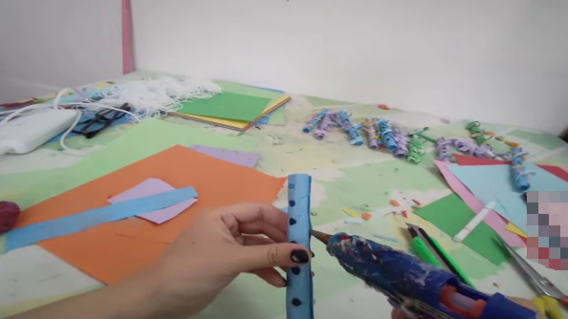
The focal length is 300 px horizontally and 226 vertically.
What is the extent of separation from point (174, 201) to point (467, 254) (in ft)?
1.145

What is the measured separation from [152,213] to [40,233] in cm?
10.6

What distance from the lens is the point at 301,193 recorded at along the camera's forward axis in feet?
0.726

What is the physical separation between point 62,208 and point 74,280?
0.401ft

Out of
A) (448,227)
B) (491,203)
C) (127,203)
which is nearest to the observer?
(127,203)

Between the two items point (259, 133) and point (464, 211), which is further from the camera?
point (259, 133)

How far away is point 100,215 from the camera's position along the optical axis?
12.93 inches

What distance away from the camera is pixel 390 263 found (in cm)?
16.0

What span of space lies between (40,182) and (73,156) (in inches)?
2.90

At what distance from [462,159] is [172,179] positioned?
0.502 meters

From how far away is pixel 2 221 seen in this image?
0.294 m

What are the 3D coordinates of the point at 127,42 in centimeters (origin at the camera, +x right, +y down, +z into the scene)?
(-44.6, -44.5, 84.0)

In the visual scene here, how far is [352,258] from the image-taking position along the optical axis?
0.577 feet

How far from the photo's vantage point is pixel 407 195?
44.4 centimetres

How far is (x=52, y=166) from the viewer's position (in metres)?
0.401

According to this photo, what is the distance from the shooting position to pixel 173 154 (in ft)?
1.541

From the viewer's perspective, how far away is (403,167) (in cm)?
52.6

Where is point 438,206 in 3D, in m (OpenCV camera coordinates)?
(0.218, 0.088, 0.429)

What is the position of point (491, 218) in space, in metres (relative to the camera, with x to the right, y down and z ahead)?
(0.287, 0.107, 0.420)

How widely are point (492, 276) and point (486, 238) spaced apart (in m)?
0.073

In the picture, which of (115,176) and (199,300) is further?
(115,176)

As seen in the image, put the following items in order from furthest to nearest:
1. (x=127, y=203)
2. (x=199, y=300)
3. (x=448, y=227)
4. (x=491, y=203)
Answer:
(x=491, y=203)
(x=448, y=227)
(x=127, y=203)
(x=199, y=300)

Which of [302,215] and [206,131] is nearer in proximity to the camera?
[302,215]
